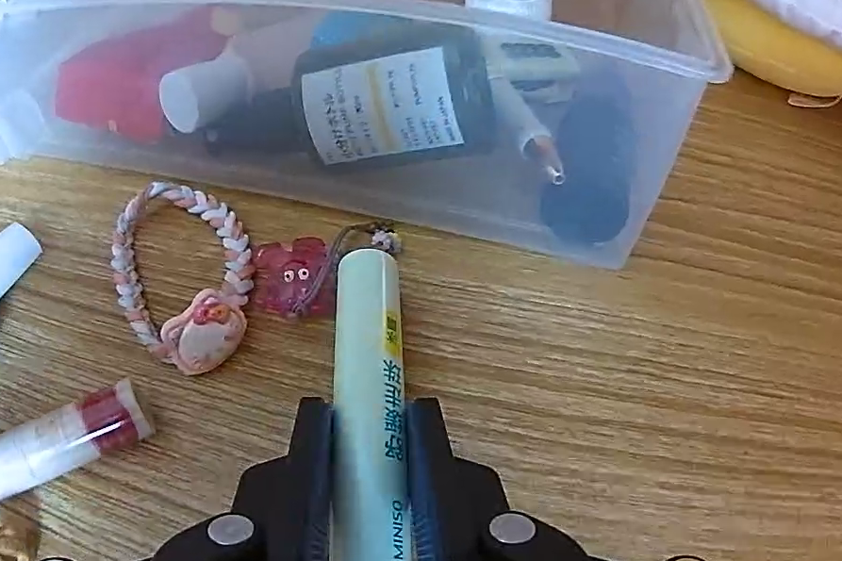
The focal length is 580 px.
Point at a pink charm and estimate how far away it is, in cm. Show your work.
Position in the image: (202, 336)
Endpoints: (172, 361), (235, 306)
Size in the image = √((235 − 172)² + (361 − 306)²) = 84 px
True size ≈ 2.2 cm
Depth = focal length × true size / size in the image = 580 × 2.2 / 84 = 15.2 cm
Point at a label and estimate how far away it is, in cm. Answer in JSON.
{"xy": [380, 107], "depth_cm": 14.5}
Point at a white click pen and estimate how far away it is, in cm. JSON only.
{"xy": [370, 476], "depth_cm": 10.9}
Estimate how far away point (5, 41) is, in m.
0.160
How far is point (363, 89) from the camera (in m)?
0.142
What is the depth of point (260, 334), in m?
0.156
